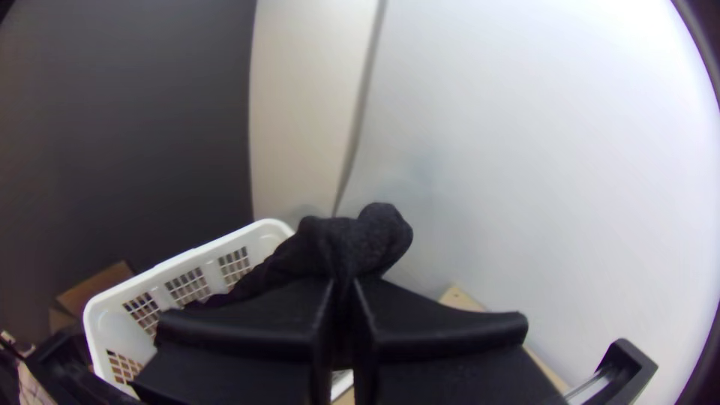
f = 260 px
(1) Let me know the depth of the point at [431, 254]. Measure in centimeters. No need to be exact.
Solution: 59 cm
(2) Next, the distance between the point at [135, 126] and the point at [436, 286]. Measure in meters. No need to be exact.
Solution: 1.11 m
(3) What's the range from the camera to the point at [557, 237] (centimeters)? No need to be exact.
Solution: 36 cm
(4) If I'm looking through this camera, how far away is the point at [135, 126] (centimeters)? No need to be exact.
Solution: 68 cm
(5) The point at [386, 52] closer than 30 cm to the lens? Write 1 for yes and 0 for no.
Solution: 0
